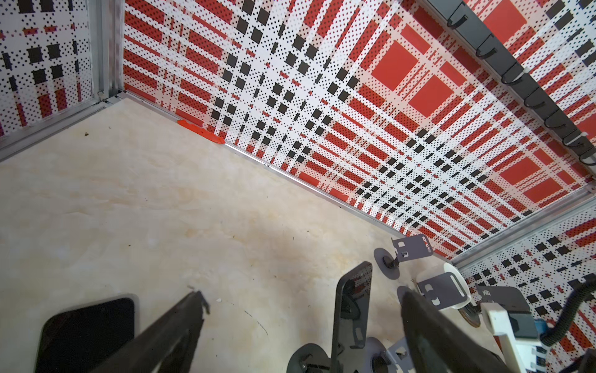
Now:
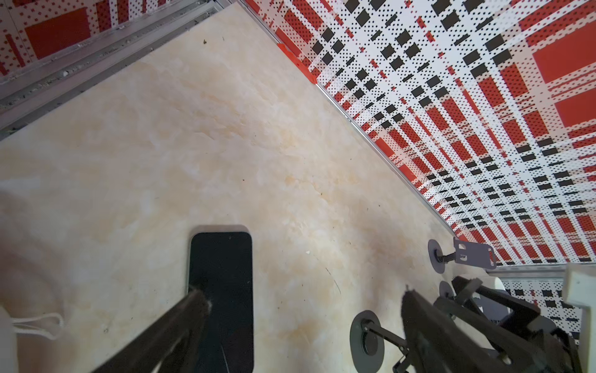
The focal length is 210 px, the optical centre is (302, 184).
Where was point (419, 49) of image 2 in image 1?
[293, 94]
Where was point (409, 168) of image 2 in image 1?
[338, 190]
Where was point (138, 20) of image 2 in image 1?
[17, 133]
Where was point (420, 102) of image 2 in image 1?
[316, 132]
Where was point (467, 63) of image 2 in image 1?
[333, 93]
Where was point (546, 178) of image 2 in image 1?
[442, 161]
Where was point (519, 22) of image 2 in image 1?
[349, 56]
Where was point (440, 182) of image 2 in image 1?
[370, 193]
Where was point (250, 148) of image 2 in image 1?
[140, 213]
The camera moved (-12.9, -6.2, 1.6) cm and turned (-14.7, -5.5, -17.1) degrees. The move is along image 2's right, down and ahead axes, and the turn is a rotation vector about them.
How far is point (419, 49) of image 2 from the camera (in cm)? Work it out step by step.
Match in image 1: (293, 94)
Lens distortion: small, but non-square pixels can throw off triangulation
Depth ~ 41.1 cm
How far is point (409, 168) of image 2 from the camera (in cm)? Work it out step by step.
Match in image 1: (338, 190)
Lens distortion: small
With the camera's turn undone = (338, 190) rotated by (14.7, 5.5, 17.1) degrees = (365, 150)
Shift in x = 365 - 409 = -44 px
Pixels from centre = 365 - 302 = 63 px
Depth = (focal length * move right - pixels from centre * move ahead) / shift = (210 * (-12.9) - 63 * 1.6) / (-44) = (-2709 - 100.8) / (-44) = -2809.8 / (-44) = 63.9 cm
